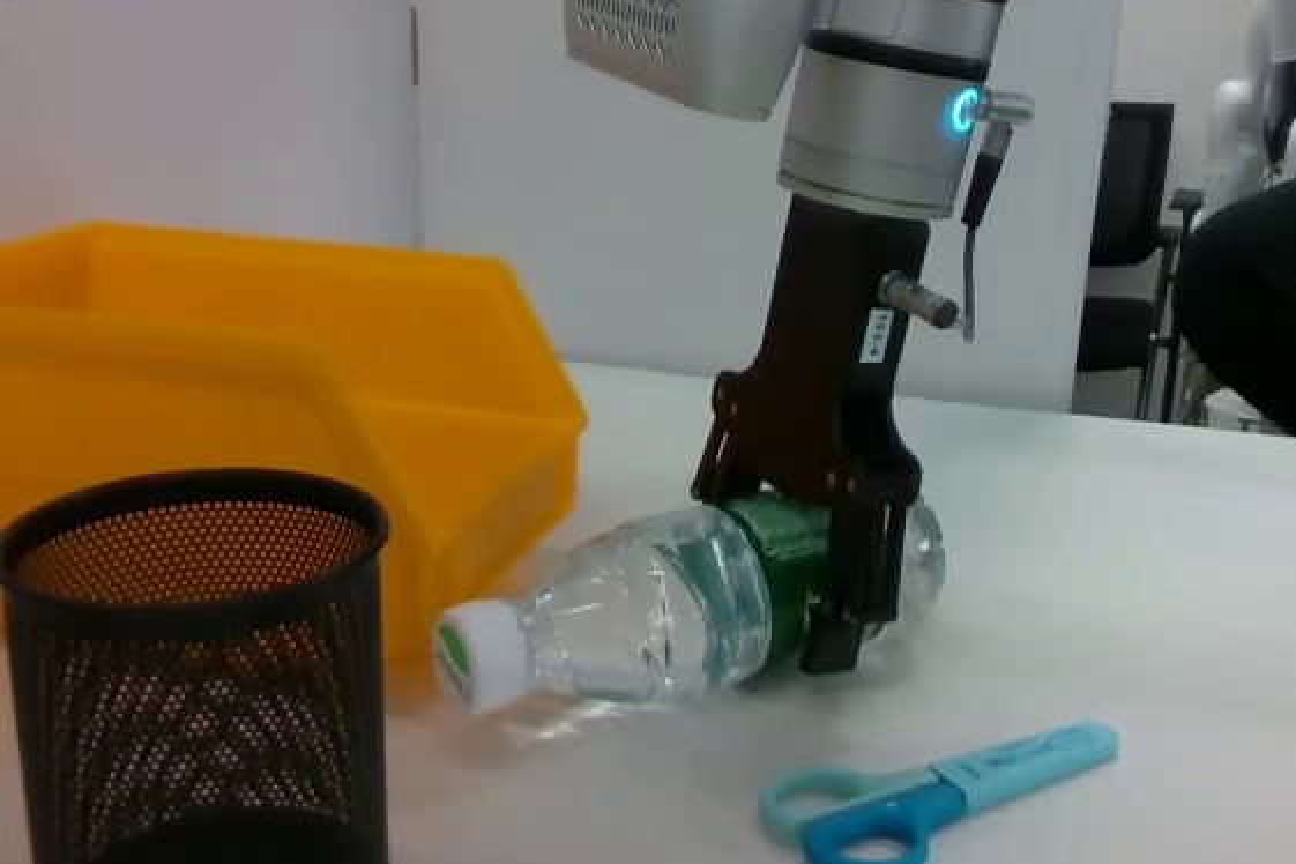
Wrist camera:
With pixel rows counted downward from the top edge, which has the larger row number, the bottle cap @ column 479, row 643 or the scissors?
the scissors
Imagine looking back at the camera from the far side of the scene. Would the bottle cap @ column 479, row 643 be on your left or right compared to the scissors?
right
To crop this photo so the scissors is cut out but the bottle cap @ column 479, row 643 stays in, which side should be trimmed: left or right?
right
